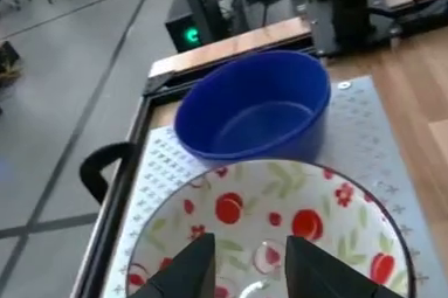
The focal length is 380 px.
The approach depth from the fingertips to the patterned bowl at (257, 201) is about 98 mm.
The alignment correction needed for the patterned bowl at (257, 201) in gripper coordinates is 9 mm right and 22 mm down.
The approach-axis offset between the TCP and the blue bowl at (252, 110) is 245 mm.
